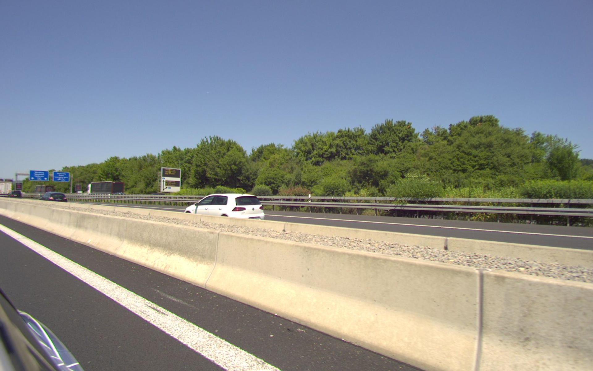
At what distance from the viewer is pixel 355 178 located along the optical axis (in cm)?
4435

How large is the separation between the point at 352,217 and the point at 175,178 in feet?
212

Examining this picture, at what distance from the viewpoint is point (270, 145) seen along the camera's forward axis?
7145 centimetres

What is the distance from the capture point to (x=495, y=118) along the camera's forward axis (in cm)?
4400

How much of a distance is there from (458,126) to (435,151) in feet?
21.3

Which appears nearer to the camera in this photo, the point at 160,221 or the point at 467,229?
the point at 160,221

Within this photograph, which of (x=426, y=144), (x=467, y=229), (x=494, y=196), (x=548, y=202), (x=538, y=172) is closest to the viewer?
(x=467, y=229)

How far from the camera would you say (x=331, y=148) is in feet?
178

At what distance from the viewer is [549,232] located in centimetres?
1097

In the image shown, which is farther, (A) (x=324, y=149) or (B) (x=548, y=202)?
(A) (x=324, y=149)

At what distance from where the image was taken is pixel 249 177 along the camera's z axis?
59.8 meters

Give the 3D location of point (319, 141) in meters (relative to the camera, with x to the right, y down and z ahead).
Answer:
(5.48, -8.18, 60.34)

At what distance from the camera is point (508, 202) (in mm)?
15367

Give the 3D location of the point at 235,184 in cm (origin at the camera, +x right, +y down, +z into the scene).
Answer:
(-1156, -4, 6308)

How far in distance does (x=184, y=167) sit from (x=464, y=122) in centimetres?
6276

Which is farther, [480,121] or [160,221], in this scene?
[480,121]

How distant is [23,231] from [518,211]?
21.0 meters

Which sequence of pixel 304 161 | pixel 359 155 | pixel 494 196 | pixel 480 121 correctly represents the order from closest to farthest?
1. pixel 494 196
2. pixel 480 121
3. pixel 359 155
4. pixel 304 161

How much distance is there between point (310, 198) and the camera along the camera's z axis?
2316cm

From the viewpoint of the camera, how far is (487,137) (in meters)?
39.8

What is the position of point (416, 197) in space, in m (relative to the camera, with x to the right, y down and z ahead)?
(7.29, 0.76, 18.02)

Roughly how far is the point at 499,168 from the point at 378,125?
734 inches

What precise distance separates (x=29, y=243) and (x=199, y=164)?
6585cm
